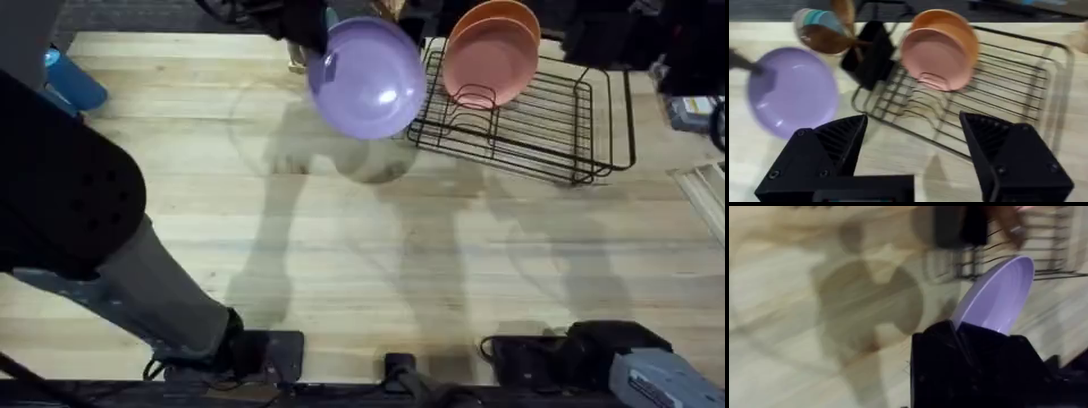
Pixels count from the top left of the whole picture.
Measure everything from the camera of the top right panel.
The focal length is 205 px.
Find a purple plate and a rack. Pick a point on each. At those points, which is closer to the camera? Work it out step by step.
Purple plate: at (793, 89), depth ≈ 38.5 cm
Rack: at (998, 106), depth ≈ 49.3 cm
Depths: 38.5 < 49.3
Answer: purple plate
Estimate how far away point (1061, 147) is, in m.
0.433
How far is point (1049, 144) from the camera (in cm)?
43.9
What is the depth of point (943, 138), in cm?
48.4
